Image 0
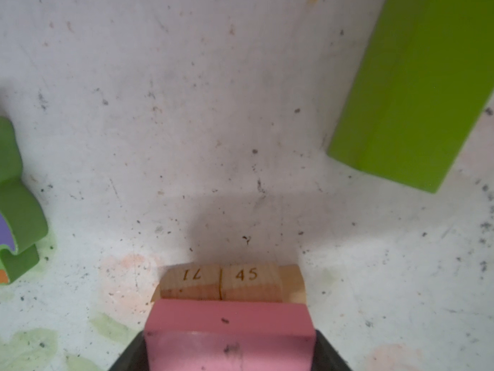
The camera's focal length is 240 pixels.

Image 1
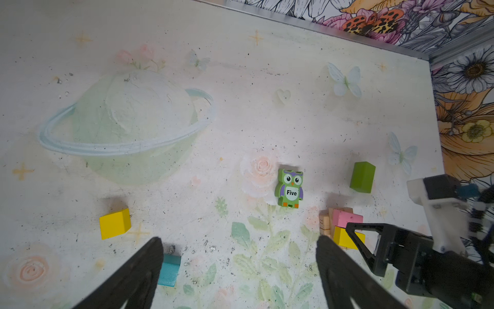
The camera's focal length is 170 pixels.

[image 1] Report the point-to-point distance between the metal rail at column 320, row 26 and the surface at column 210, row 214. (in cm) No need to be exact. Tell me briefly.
51 centimeters
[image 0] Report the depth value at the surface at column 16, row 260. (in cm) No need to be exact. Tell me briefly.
About 10 centimeters from the camera.
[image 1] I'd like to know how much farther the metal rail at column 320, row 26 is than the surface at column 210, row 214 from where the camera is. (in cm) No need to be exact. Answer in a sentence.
It's 14 centimeters farther away.
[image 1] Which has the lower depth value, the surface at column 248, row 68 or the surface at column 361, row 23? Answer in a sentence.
The surface at column 248, row 68 is nearer the lens.
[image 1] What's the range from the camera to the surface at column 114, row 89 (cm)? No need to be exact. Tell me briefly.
Approximately 30 centimeters.
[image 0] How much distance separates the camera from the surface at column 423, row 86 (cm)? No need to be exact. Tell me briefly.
Close to 8 centimeters.
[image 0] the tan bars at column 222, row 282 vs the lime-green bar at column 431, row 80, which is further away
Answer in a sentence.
The tan bars lie farther out.
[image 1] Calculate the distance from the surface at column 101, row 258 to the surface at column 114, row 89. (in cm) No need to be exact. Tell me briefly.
About 26 centimeters apart.
